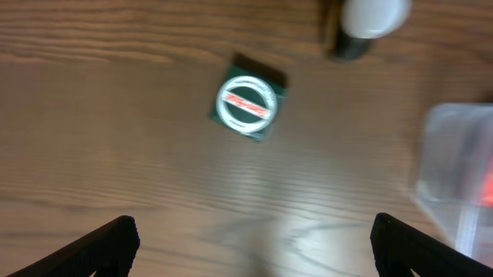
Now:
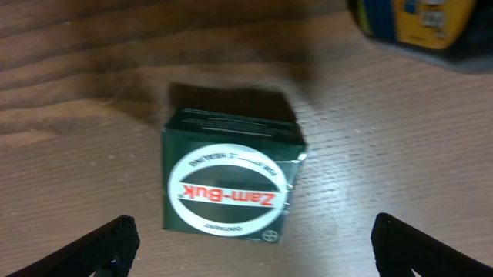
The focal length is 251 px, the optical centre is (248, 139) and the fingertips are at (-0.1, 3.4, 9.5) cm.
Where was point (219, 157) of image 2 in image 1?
[248, 83]
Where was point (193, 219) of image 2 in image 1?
[225, 114]
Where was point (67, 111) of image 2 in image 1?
[185, 52]
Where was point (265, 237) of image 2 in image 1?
[255, 137]
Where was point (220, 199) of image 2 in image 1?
[241, 105]
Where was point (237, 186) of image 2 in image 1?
[251, 101]
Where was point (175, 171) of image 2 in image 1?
[226, 84]
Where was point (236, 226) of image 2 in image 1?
[243, 125]
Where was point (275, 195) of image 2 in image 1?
[267, 112]
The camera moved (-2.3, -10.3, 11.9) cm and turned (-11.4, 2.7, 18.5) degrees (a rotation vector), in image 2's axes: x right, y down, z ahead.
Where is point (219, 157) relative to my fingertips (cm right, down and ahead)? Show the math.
In image 1: (248, 83)
Lens distortion: small
Without the rotation = (248, 83) rotated by (11.4, -2.7, -18.5) degrees = (209, 33)
Disparity in y = 33 - 157 = -124 px
Pixels from centre = 33 - 139 = -106 px
Depth = (focal length * move down - pixels from centre * move ahead) / disparity = (251 * (-10.3) - (-106) * 11.9) / (-124) = (-2585.3 - (-1261.4)) / (-124) = -1323.9 / (-124) = 10.7 cm
Right of the camera = (x - centre x) * depth / focal length = (219 - 248) * 10.7 / 251 = -1.2 cm
Down from the camera = (y - centre y) * depth / focal length = (157 - 139) * 10.7 / 251 = 0.8 cm
From the fingertips = (right, down, depth) - fingertips = (-1.2, 0.8, 10.7) - (-0.1, 3.4, 9.5) = (-1.1, -2.6, 1.2) cm
Between the fingers? no
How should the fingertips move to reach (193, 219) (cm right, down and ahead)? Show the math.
In image 1: (225, 114)
Lens distortion: small
Without the rotation = (225, 114) rotated by (11.4, -2.7, -18.5) degrees = (197, 74)
Disparity in y = 74 - 219 = -145 px
Pixels from centre = 74 - 139 = -65 px
Depth = (focal length * move down - pixels from centre * move ahead) / disparity = (251 * (-10.3) - (-65) * 11.9) / (-145) = (-2585.3 - (-773.5)) / (-145) = -1811.8 / (-145) = 12.5 cm
Right of the camera = (x - centre x) * depth / focal length = (193 - 248) * 12.5 / 251 = -2.7 cm
Down from the camera = (y - centre y) * depth / focal length = (219 - 139) * 12.5 / 251 = 4.0 cm
From the fingertips = (right, down, depth) - fingertips = (-2.7, 4.0, 12.5) - (-0.1, 3.4, 9.5) = (-2.6, 0.6, 3.0) cm
Between the fingers? no
